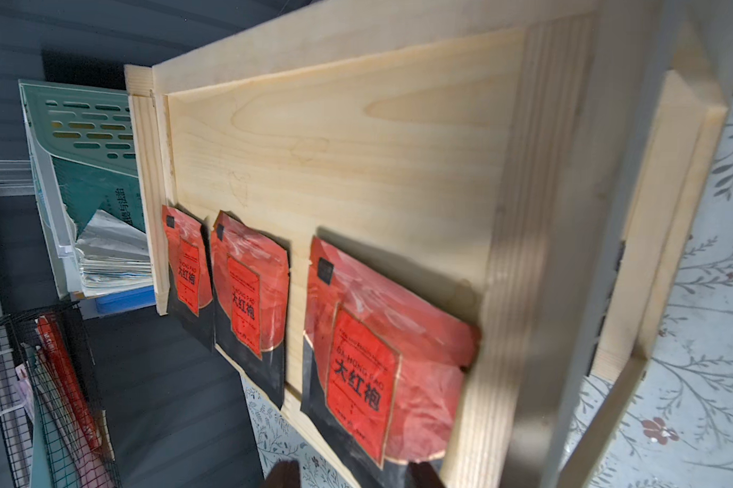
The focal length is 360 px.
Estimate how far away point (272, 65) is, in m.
0.15
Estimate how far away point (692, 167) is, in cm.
20.5
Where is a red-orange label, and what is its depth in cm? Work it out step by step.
Position in the image: (244, 278)
Opposite edges: (243, 264), (248, 347)
Span in pixels = √((248 - 243)² + (347 - 264)²) = 83 px
True span ≈ 4.8 cm
Distance from the camera = focal length × true span / span in pixels = 360 × 4.8 / 83 = 20.8 cm
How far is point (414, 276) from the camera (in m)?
0.12
